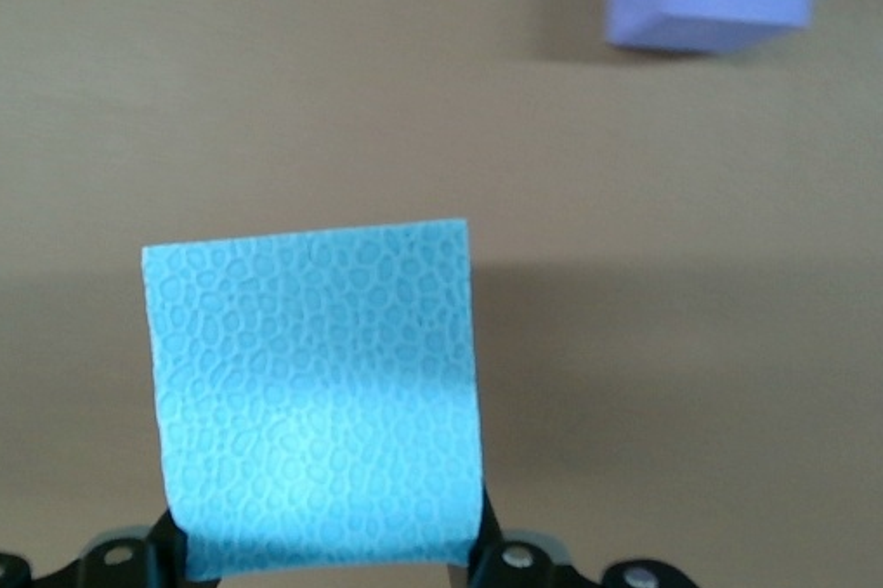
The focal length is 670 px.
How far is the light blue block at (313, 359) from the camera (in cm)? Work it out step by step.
True size: about 5.9 cm
Edges: (303, 232), (331, 564)
Size in the image = sqrt((331 - 303)^2 + (564 - 232)^2) = 333 px
Distance from the camera = focal length * true size / size in the image = 670 * 5.9 / 333 = 11.9 cm
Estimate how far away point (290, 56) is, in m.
0.316
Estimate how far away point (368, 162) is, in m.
0.323
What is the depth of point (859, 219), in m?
0.338
